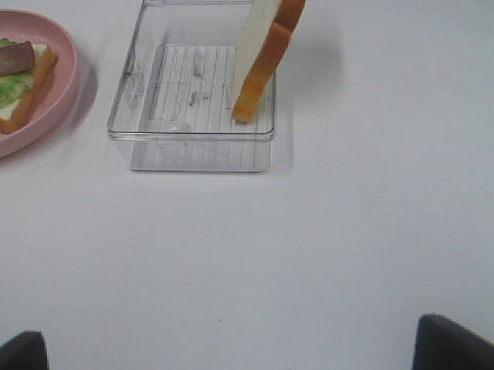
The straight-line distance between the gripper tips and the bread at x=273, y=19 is 31.5 cm.
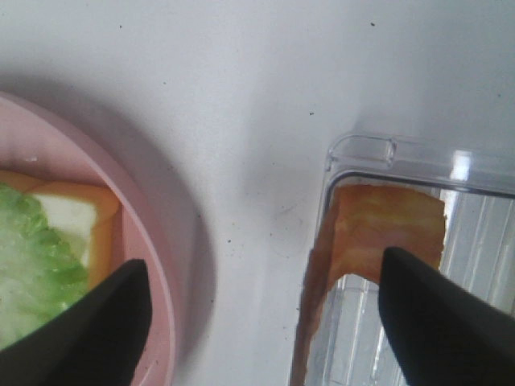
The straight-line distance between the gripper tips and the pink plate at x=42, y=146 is 13.6 cm.
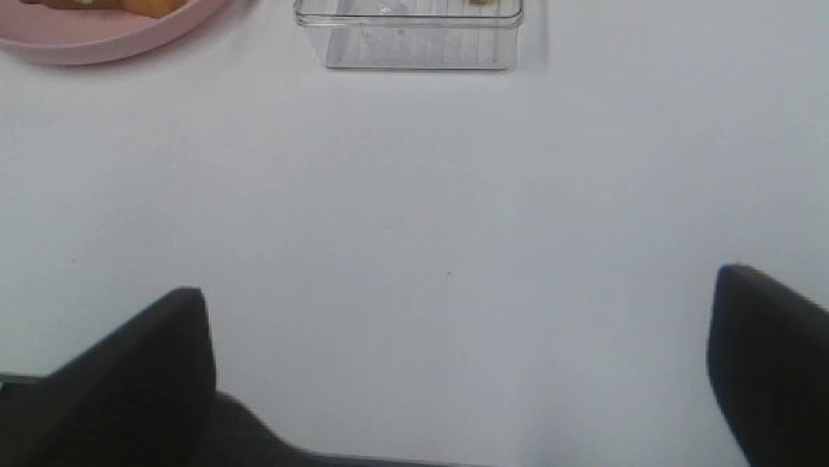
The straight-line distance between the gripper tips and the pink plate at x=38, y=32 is 44.0 cm.
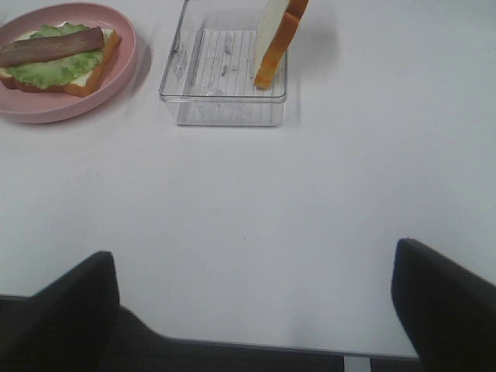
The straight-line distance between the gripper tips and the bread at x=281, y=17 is 31.8 cm.
